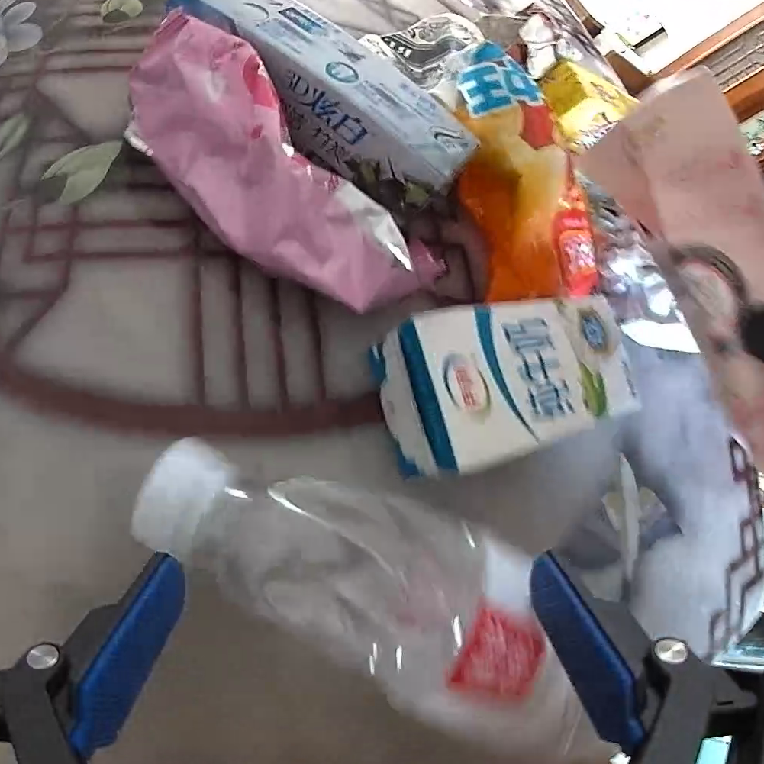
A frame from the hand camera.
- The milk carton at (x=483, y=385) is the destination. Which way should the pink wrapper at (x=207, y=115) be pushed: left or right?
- Right.
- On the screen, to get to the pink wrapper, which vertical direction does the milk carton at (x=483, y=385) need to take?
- Up.
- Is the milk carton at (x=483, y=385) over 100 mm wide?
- Nope.
